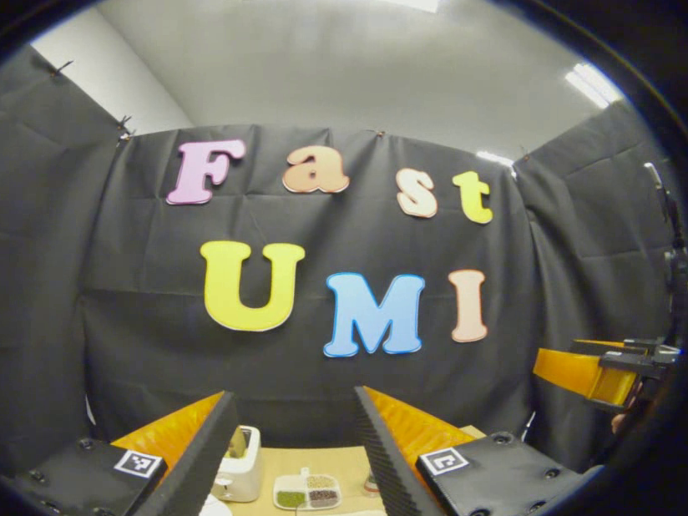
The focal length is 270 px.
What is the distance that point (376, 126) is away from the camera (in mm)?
2309

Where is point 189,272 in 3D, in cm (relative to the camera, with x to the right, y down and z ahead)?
(-51.7, 5.0, 78.9)

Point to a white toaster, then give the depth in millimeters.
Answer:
(242, 473), 353 millimeters

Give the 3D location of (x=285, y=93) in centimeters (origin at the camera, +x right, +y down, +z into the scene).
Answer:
(-40.9, -165.9, 188.0)

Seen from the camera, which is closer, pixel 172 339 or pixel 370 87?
pixel 172 339

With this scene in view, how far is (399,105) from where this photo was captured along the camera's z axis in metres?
2.006

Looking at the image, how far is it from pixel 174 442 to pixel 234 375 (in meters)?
0.825

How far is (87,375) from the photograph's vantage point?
1.824 feet

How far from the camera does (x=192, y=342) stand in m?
0.736

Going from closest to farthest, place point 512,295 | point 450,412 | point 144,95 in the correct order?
point 450,412 < point 512,295 < point 144,95

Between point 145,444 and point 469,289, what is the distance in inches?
42.36

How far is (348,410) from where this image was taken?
814 mm

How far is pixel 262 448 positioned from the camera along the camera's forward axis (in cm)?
65.7

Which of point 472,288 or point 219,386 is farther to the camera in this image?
point 472,288

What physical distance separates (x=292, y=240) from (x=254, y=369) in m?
0.519

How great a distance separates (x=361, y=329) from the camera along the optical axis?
0.879m

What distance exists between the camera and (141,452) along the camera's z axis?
0.051 meters

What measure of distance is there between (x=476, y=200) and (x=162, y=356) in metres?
1.444
